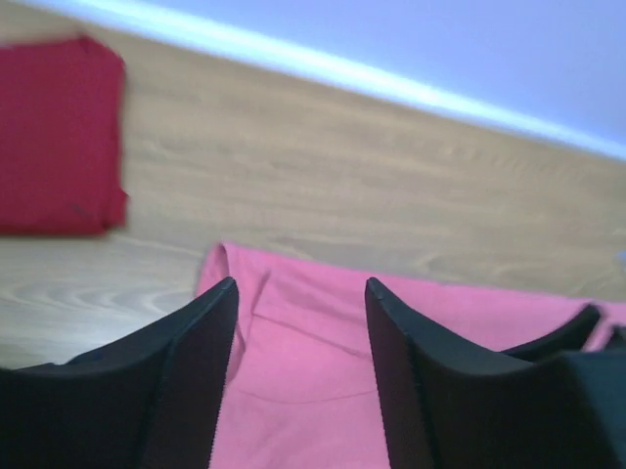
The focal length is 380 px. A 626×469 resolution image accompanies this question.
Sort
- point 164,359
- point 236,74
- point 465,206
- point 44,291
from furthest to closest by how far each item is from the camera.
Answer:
point 465,206 > point 236,74 > point 44,291 > point 164,359

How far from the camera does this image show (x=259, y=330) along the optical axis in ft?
1.229

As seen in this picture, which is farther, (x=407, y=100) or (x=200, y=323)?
(x=407, y=100)

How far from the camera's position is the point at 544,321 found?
48.0cm

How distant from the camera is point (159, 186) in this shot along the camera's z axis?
0.393 metres

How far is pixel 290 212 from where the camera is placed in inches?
16.85

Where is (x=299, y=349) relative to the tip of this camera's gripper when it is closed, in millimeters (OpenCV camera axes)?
(-9, 91, 231)

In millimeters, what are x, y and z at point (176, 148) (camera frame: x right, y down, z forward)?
(-150, -99, 413)

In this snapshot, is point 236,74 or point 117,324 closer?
point 117,324

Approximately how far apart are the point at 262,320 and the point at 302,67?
0.334 m

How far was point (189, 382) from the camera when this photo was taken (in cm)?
9.4

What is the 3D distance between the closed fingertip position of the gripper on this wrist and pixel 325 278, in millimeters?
265

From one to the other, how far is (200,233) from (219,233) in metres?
0.019

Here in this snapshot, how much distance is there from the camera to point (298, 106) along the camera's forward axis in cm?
48.1

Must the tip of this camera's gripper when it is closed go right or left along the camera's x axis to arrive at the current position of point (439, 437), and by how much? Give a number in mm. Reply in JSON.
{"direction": "right", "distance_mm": 27}

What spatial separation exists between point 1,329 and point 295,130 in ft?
1.148

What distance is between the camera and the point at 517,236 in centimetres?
51.8

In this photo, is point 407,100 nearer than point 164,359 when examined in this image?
No

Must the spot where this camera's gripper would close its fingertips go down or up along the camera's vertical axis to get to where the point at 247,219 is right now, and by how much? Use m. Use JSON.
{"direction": "up", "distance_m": 0.040}

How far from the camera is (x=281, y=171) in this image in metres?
0.442

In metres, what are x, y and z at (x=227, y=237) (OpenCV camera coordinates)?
(-0.091, -0.001, 0.397)

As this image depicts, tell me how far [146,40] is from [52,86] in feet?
0.428

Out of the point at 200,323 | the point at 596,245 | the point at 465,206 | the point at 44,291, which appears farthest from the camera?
the point at 596,245

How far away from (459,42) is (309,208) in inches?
11.51

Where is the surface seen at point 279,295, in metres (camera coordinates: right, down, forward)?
(-0.037, 0.057, 0.391)

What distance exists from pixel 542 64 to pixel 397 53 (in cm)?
19.8

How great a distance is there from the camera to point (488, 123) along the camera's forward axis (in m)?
0.579
